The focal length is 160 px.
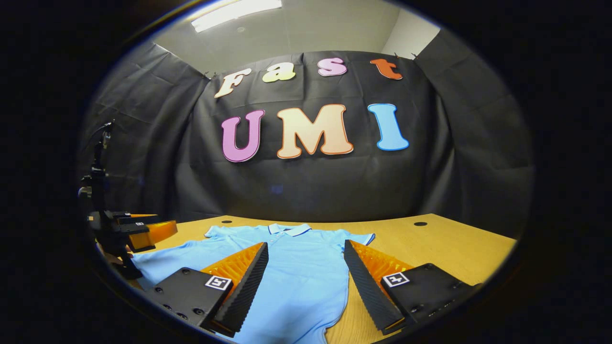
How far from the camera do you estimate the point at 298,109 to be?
2.441ft

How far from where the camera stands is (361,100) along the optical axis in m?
0.700

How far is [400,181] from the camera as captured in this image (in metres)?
0.623

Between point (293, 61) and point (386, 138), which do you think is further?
point (293, 61)

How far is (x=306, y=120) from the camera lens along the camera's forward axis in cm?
73.5

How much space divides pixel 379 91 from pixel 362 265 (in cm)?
93.1

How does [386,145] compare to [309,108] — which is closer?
[386,145]

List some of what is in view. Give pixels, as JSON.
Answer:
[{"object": "wooden table", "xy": [440, 248]}]

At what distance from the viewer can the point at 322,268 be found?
0.259m

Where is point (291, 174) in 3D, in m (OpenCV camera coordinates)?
(-0.070, -0.011, 0.724)

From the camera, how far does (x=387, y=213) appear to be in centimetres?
63.0

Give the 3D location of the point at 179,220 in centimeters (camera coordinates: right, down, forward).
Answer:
(-91.4, 36.3, 76.7)

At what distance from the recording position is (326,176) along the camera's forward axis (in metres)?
0.696

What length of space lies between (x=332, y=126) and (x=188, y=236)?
2.653 feet

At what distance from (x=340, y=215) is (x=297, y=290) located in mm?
523

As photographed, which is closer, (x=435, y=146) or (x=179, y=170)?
(x=435, y=146)

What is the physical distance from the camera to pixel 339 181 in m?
0.683

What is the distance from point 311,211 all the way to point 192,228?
1.767 ft
